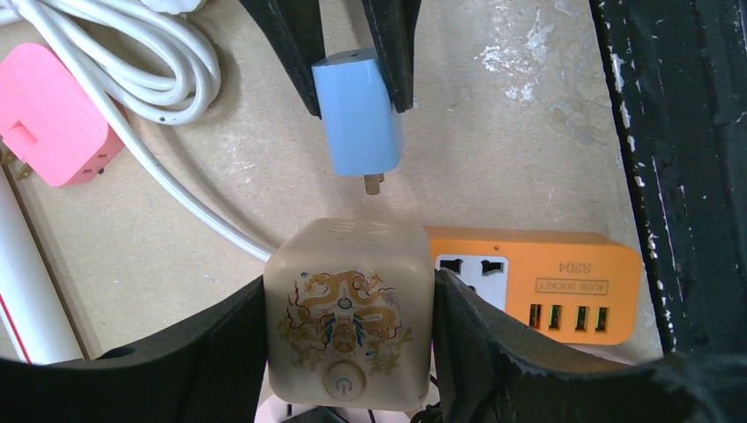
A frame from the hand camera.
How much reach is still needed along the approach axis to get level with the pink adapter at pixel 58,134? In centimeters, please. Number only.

8

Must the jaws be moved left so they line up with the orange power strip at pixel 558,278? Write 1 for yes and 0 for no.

0

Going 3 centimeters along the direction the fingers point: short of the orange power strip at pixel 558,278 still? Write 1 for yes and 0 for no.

0

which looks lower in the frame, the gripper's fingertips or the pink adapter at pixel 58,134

the gripper's fingertips

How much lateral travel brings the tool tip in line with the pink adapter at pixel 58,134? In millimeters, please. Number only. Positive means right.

-162

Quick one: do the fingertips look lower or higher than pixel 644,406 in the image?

higher

